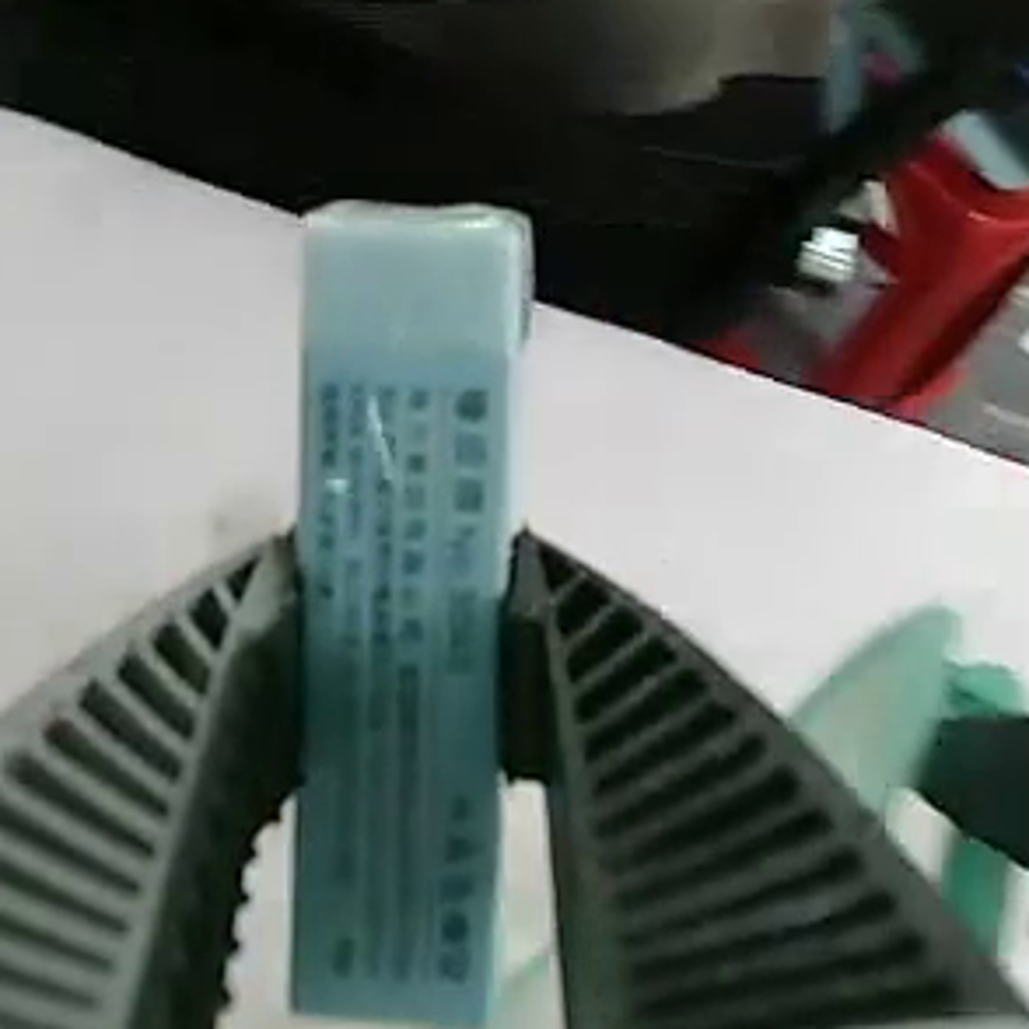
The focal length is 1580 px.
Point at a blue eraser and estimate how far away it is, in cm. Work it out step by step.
Pixel: (411, 775)
Opposite edges: (399, 1022), (418, 207)
Apparent size = √((418 - 399)² + (1022 - 207)²) = 815 px
True size ≈ 6.6 cm
Distance = focal length · true size / apparent size = 1580 · 6.6 / 815 = 12.8 cm
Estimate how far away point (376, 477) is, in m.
0.12
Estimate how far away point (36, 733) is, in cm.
10.3
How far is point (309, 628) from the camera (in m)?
0.13
